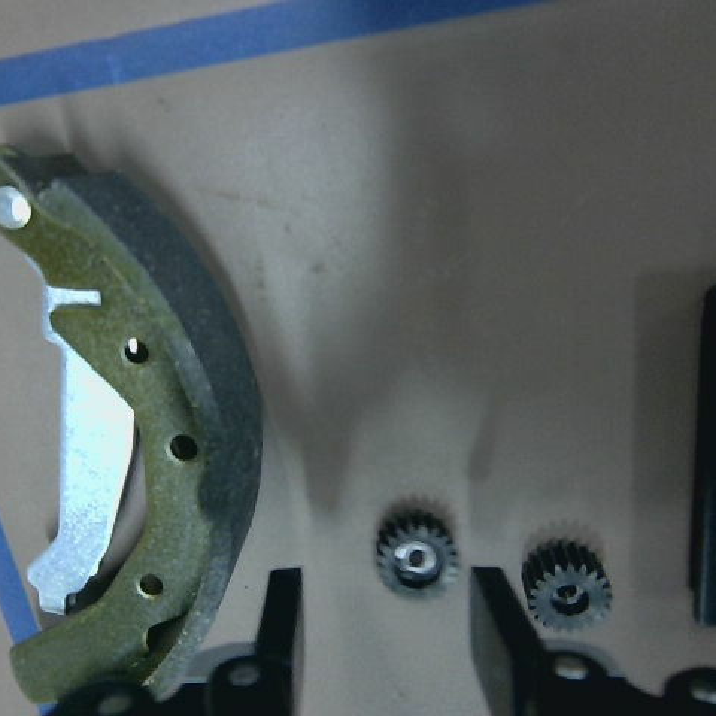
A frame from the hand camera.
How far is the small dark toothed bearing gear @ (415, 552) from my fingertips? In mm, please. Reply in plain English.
The distance separating the small dark toothed bearing gear @ (415, 552) from the fingertips is 31 millimetres.
